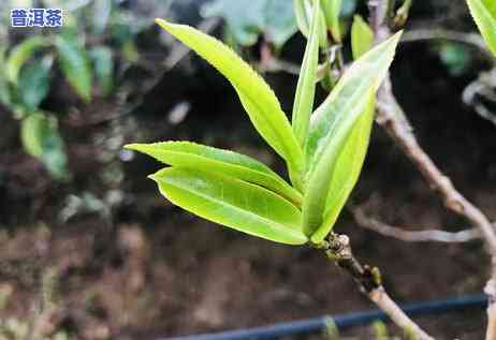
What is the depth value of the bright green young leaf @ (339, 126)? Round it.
22 centimetres

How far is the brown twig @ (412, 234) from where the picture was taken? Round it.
44 centimetres

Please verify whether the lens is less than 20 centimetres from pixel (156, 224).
no

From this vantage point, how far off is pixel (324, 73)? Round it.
25 centimetres

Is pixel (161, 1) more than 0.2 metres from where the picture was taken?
yes

